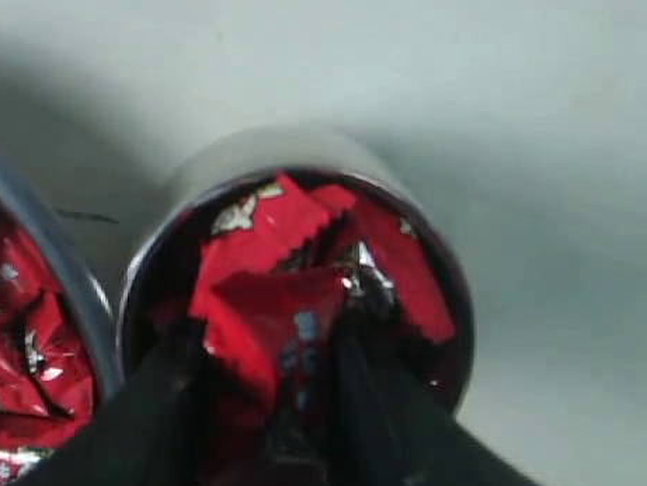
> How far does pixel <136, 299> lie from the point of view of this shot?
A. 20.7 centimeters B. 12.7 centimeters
B.
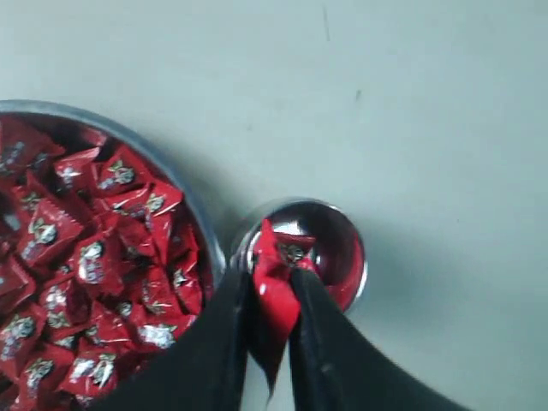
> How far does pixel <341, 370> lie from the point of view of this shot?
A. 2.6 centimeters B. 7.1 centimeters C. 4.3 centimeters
B.
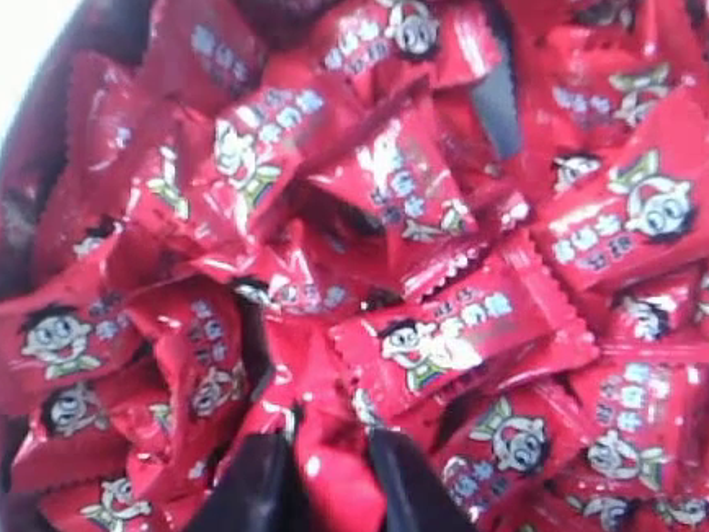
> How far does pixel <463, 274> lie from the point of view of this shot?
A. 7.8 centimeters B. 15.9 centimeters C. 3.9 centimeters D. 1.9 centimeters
B.
